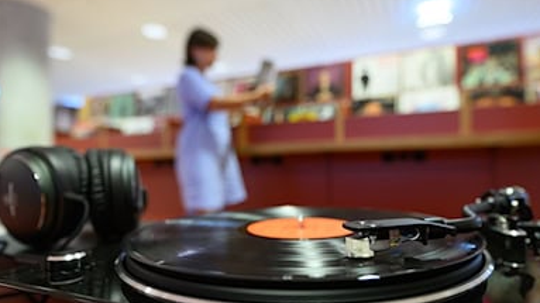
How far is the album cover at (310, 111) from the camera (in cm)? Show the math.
Endpoints: (286, 114), (335, 112)
Physical size ~ 29.8 cm
Size in the image = sqrt((335 - 286)**2 + (114 - 112)**2) = 49 px
Focal length ~ 380 px
Distance from the camera = focal length * physical size / size in the image = 380 * 29.8 / 49 = 231.1 cm
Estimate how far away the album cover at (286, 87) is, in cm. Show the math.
Endpoints: (286, 71), (286, 103)
Physical size ~ 19.4 cm
Size in the image = 103 - 71 = 32 px
Distance from the camera = focal length * physical size / size in the image = 380 * 19.4 / 32 = 230.4 cm
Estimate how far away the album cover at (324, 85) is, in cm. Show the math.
Endpoints: (304, 84), (349, 84)
Physical size ~ 27.4 cm
Size in the image = 349 - 304 = 45 px
Distance from the camera = focal length * physical size / size in the image = 380 * 27.4 / 45 = 231.4 cm
